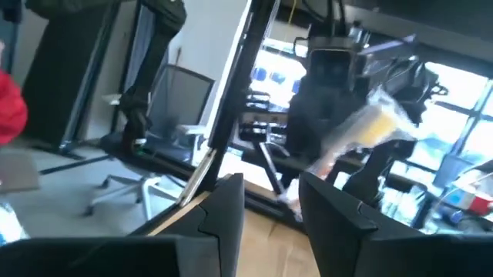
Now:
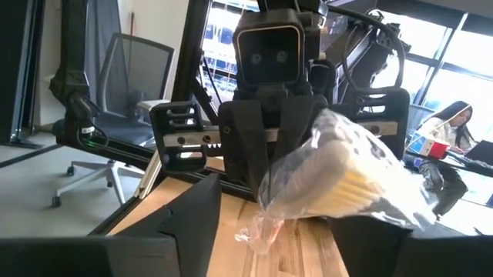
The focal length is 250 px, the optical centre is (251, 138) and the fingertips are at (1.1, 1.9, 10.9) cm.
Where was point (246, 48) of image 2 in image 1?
[315, 61]
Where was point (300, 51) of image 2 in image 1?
[350, 68]
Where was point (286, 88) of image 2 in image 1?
[337, 92]
